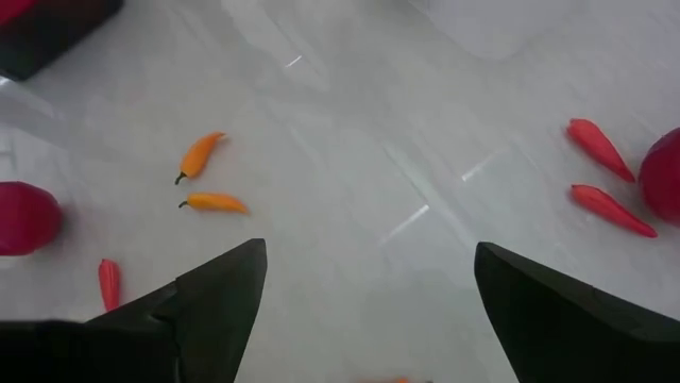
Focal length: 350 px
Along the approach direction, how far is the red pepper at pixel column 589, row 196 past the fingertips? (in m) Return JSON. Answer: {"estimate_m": 0.131}
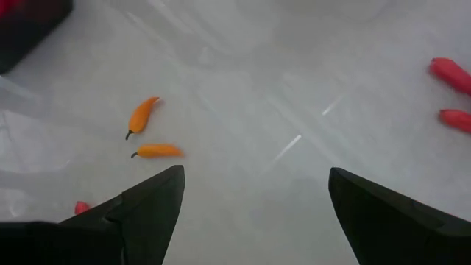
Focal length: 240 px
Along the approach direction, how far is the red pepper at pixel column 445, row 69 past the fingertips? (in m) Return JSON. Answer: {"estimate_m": 0.132}
